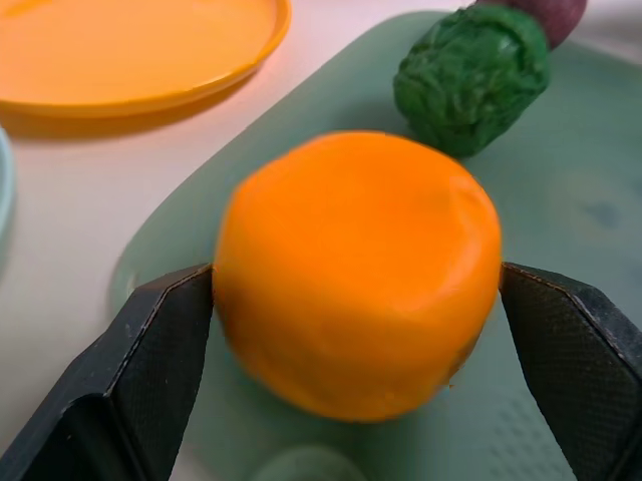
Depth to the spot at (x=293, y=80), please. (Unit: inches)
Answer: 8.6 inches
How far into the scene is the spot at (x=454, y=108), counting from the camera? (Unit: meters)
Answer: 0.154 meters
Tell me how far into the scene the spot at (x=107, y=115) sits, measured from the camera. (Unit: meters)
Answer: 0.177 meters
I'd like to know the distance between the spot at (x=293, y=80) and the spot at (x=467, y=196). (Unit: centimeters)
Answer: 16.1 centimeters
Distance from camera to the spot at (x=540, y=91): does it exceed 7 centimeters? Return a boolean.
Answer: true
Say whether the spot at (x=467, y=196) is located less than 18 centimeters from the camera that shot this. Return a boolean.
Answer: true
